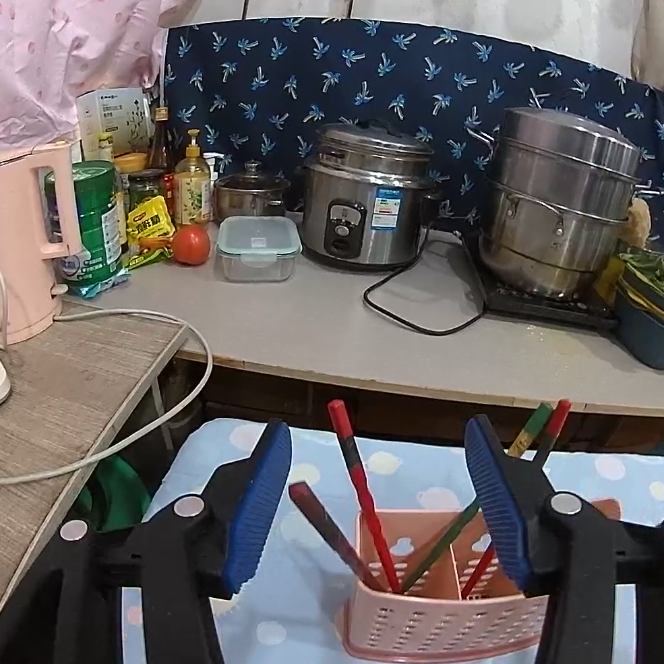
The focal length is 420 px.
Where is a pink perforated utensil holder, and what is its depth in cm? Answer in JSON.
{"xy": [429, 625], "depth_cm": 20.3}
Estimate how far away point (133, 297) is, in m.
0.601
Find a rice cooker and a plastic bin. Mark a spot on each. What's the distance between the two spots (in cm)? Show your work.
Rice cooker: pixel (369, 190), depth: about 70.3 cm
Plastic bin: pixel (257, 248), depth: about 66.7 cm
Offset across the image: about 21.5 cm
Depth offset = 70.3 - 66.7 = 3.6 cm
Straight-line distance = sqrt(offset across the image^2 + depth offset^2) = sqrt(21.5^2 + 3.6^2) = 21.8 cm
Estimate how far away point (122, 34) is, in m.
0.624
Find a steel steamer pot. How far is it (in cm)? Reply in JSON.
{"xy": [563, 175], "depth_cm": 59.6}
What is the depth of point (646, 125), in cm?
82.1
